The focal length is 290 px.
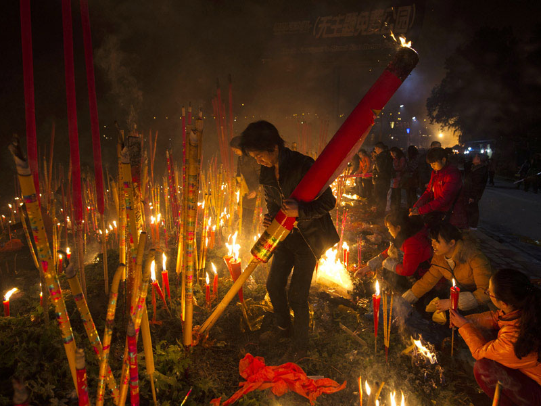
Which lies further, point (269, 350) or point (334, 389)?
point (269, 350)

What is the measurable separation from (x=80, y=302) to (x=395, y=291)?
3.54 metres

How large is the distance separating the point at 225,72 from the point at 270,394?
17.1 metres

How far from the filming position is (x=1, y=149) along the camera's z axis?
700cm

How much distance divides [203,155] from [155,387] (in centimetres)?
1619

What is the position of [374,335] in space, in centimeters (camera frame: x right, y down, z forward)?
(100, 128, 277)

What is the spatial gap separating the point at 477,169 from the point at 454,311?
14.2 ft

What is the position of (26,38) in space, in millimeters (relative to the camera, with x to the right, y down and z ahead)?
(-1156, -775, 1371)

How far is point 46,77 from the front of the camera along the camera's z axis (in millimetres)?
7308

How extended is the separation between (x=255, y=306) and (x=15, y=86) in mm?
7259

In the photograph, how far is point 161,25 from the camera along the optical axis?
12303 mm

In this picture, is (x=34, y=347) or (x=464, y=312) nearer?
(x=34, y=347)

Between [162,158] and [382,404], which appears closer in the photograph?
[382,404]

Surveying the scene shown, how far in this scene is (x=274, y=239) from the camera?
1963 millimetres

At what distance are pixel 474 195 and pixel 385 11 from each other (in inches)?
840

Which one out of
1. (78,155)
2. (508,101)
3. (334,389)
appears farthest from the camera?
(508,101)

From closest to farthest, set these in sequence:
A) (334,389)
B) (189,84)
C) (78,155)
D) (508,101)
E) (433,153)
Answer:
(78,155)
(334,389)
(433,153)
(189,84)
(508,101)

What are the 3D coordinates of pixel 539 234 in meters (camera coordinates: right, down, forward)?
(5.95, 0.70, 6.30)

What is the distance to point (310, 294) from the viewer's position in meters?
3.73

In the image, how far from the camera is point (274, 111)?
65.3 feet

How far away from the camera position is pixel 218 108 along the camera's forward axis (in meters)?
3.93

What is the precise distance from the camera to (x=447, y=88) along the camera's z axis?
90.6ft

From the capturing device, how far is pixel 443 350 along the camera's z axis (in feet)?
8.68
